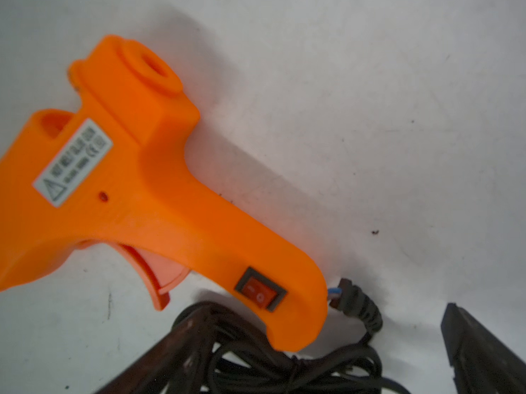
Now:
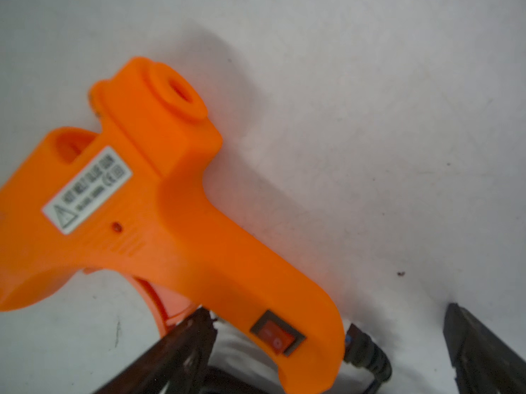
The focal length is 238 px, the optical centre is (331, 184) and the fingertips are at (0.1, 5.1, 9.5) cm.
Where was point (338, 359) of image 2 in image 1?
[322, 313]
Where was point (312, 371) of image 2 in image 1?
[295, 325]
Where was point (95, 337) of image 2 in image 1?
[88, 310]
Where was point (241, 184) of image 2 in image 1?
[218, 152]
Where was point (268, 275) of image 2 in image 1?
[248, 236]
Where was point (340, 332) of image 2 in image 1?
[322, 287]
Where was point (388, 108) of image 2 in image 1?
[351, 69]
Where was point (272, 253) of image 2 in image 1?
[253, 218]
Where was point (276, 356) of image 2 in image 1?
[260, 311]
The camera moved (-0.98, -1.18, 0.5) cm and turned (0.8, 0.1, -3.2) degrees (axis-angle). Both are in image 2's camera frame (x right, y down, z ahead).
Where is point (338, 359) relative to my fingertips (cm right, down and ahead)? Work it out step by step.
Same point in image 1: (322, 313)
Lens distortion: small
Corrected for the turn = (322, 313) rotated by (-0.8, -0.1, 3.2) degrees = (314, 317)
Disparity in y = 317 - 359 = -42 px
Pixels from centre = 317 - 184 = 133 px
Depth = (focal length × move down - pixels from centre × move ahead) / disparity = (238 × (-1.18) - 133 × 0.5) / (-42) = (-280.84 - 66.5) / (-42) = -347.34 / (-42) = 8.3 cm
Right of the camera ≈ 0.3 cm
Down from the camera ≈ 5.7 cm
From the fingertips = (right, down, depth) - fingertips = (0.3, 5.7, 8.3) - (0.1, 5.1, 9.5) = (0.2, 0.6, -1.2) cm
Between the fingers? yes
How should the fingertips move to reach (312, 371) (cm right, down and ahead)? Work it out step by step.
Same point in image 1: (295, 325)
Lens distortion: small
Corrected for the turn = (295, 325) rotated by (-0.8, -0.1, 3.2) degrees = (286, 327)
Disparity in y = 327 - 371 = -44 px
Pixels from centre = 327 - 184 = 143 px
Depth = (focal length × move down - pixels from centre × move ahead) / disparity = (238 × (-1.18) - 143 × 0.5) / (-44) = (-280.84 - 71.5) / (-44) = -352.34 / (-44) = 8.0 cm
Right of the camera ≈ -0.7 cm
Down from the camera ≈ 5.9 cm
From the fingertips = (right, down, depth) - fingertips = (-0.7, 5.9, 8.0) - (0.1, 5.1, 9.5) = (-0.8, 0.8, -1.5) cm
Between the fingers? yes
